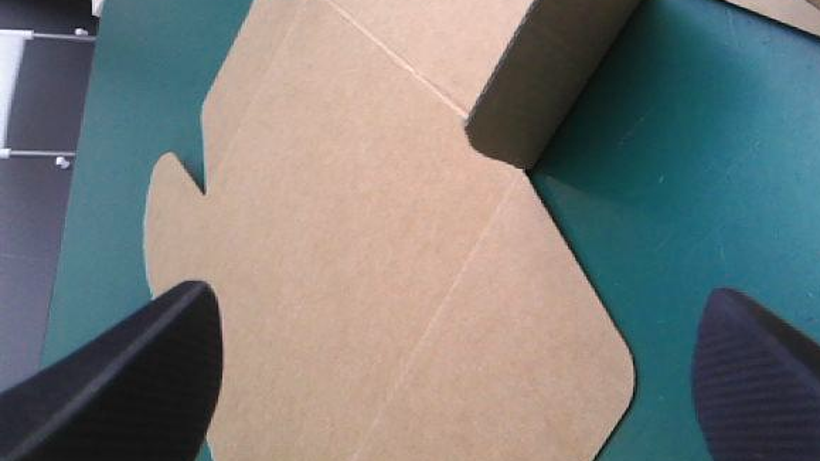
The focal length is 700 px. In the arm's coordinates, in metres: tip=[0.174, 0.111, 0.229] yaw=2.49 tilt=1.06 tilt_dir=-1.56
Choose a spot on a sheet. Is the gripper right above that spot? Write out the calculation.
Sheet: at (370, 125)
Where the gripper would land: (805, 390)
Gap right in the picture: about -0.226 m
Gap up in the picture: about 0.158 m
Picture right, in the arm's axes = (cos(yaw), sin(yaw)) = (cos(2.49), sin(2.49)) = (-0.795, 0.606)
Picture up, in the arm's axes = (-sin(yaw), cos(yaw)) = (-0.606, -0.795)
Move = gap right * picture right + gap up * picture up = -0.226 * (-0.795, 0.606) + 0.158 * (-0.606, -0.795) = (0.084, -0.263) m
Target = tip + move = (0.174, 0.111) + (0.084, -0.263) = (0.258, -0.152) m
Distance to move = sqrt(0.084^2 + (-0.263)^2) = 0.276 m
Lined up (within 0.02 m)? 0.276 >= 0.02, so no
